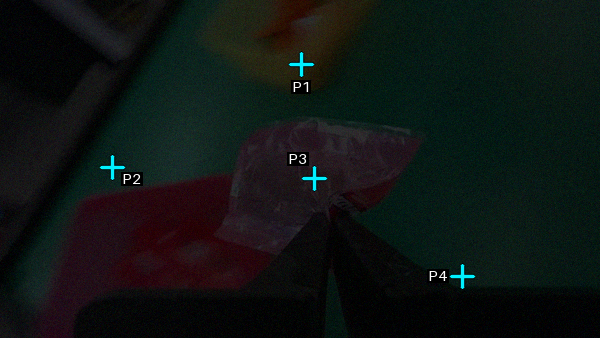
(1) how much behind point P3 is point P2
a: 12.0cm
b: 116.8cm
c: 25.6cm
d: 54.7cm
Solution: c
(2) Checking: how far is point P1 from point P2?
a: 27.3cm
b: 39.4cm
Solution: a
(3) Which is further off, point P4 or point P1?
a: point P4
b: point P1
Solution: b
